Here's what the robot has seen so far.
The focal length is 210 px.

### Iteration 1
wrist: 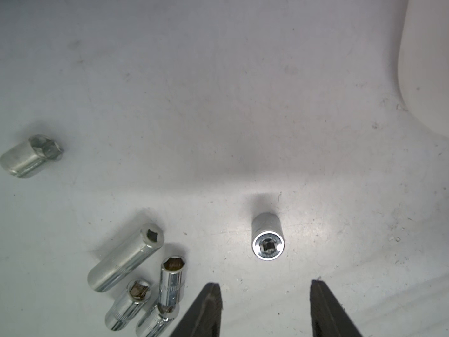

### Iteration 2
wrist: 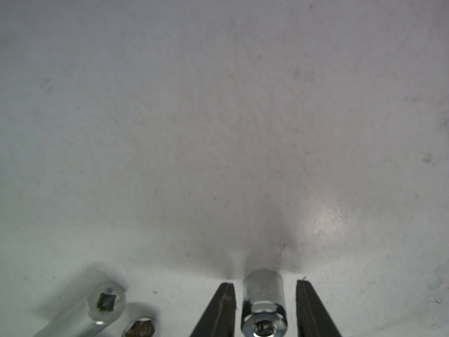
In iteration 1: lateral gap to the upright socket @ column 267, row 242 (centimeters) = right: 0.6
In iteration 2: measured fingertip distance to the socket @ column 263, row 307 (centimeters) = 0.9
